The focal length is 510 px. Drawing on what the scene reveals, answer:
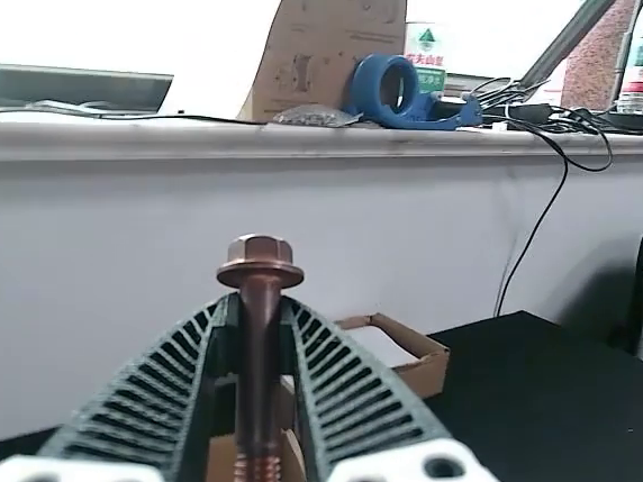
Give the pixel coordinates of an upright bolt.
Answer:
(261, 273)

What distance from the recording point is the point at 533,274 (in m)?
0.911

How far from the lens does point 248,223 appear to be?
1.822ft

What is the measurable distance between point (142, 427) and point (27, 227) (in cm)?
40.3

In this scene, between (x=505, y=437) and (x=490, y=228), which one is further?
(x=490, y=228)

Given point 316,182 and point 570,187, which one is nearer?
point 316,182

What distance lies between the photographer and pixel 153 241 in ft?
1.630

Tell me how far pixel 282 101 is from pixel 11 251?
0.274 metres

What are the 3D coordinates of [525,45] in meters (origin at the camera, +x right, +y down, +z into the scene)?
(0.388, -0.373, 0.995)

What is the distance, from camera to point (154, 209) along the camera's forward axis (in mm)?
488

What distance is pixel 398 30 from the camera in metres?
0.552

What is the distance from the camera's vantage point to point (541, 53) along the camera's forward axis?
101.7 cm

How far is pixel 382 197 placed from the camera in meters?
0.670

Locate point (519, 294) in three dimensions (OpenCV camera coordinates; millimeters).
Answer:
(344, 94, 907)

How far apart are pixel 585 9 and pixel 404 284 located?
66.3cm

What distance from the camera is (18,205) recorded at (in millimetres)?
412

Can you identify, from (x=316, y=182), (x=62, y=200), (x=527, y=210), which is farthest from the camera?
(x=527, y=210)

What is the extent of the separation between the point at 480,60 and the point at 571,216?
32.4cm
